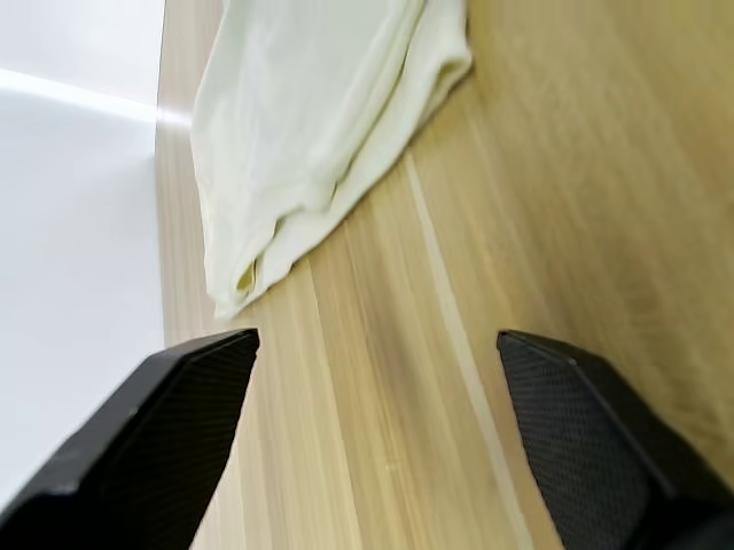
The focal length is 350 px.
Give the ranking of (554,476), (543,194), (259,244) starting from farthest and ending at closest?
(259,244)
(543,194)
(554,476)

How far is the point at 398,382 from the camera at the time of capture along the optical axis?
15.1 centimetres

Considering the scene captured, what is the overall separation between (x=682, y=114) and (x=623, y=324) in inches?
2.01

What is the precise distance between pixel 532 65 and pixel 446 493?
14.6 cm

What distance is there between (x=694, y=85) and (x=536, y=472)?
0.314ft

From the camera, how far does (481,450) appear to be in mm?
118

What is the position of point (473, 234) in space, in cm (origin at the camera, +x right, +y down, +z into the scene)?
(3.5, -2.2, 12.1)

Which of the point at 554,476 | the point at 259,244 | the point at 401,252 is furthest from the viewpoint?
the point at 259,244

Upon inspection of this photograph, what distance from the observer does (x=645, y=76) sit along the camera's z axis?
85 millimetres

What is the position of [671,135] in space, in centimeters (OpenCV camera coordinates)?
(7.0, -3.8, 8.1)

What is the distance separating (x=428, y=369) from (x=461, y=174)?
7.4 cm

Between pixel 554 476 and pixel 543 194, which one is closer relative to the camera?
pixel 554 476

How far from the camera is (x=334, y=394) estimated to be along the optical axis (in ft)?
0.626

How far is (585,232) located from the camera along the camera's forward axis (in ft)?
0.307

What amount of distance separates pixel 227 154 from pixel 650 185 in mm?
303

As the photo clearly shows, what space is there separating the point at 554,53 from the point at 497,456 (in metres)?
0.124

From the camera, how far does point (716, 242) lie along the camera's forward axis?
0.248 feet

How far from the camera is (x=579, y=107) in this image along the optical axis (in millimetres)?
95

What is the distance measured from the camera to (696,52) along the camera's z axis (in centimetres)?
7.7

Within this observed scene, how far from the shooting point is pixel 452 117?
0.414 ft

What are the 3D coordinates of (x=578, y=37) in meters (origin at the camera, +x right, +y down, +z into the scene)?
(0.057, -0.072, 0.096)

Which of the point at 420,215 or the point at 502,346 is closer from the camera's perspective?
the point at 502,346

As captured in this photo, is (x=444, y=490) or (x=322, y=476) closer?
(x=444, y=490)
